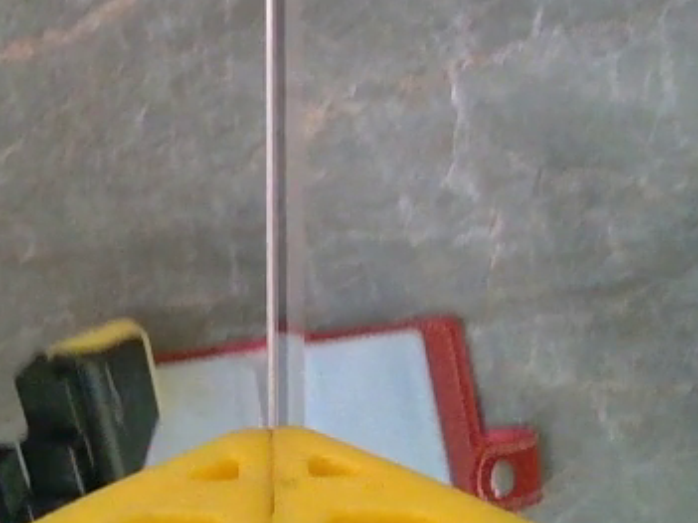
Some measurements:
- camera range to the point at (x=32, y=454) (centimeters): 25
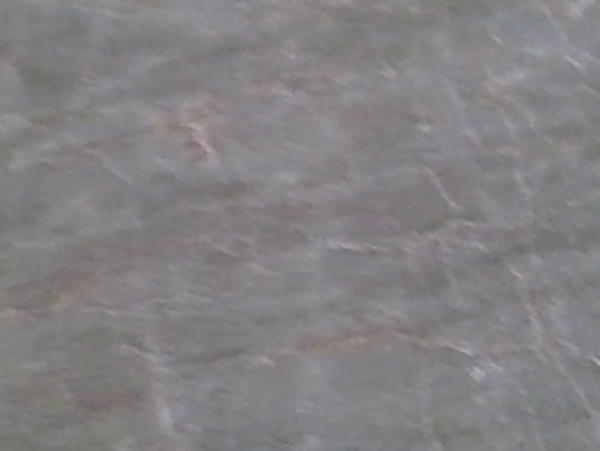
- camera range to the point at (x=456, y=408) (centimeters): 17
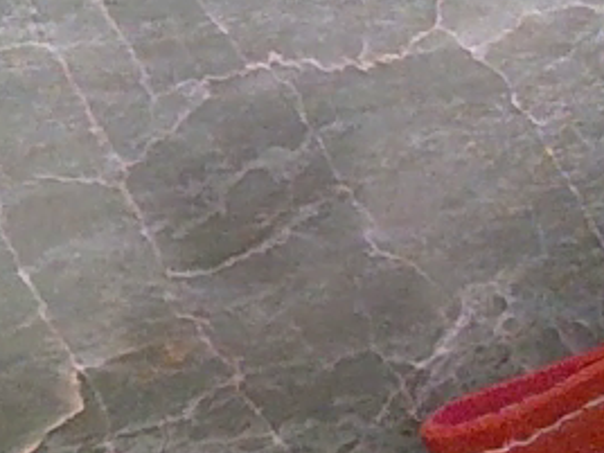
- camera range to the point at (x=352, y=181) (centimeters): 10
